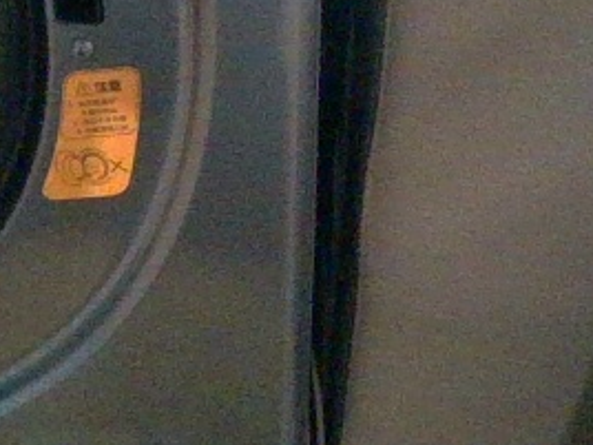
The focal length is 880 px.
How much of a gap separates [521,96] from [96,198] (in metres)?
0.176

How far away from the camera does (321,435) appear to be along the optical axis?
0.497 m

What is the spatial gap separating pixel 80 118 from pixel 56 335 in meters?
0.116

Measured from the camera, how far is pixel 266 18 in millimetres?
313

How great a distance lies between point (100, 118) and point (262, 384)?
0.148m

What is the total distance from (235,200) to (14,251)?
10.3 centimetres

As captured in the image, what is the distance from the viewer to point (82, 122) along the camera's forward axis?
1.118 feet

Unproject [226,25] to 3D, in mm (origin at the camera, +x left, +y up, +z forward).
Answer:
(25, 72, 315)

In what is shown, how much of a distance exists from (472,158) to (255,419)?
15.9 cm

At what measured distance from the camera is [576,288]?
0.408 meters

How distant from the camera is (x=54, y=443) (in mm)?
444

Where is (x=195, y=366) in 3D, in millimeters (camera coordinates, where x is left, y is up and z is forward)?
(47, -65, 408)

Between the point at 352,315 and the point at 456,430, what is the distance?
0.307 ft

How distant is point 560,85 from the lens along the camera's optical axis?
0.349 m

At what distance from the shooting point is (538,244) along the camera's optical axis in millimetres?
395

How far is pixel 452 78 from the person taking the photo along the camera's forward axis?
351 millimetres

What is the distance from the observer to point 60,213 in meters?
0.366

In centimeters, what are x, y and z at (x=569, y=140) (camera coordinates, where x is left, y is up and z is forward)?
(-10.9, 3.4, 36.4)
